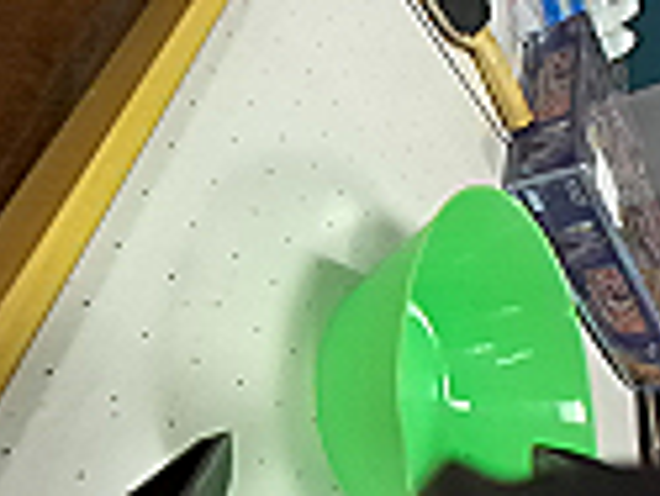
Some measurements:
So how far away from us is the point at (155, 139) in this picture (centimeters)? Roughly 20 cm from the viewpoint.
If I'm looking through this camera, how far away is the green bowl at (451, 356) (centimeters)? Its depth is about 32 cm.
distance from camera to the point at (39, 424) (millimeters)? It's about 148 mm away.
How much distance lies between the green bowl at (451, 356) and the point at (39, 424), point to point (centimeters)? Just about 24 cm.
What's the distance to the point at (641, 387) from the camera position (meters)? Roughly 0.66 m from the viewpoint.
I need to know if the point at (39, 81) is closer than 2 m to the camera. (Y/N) Y
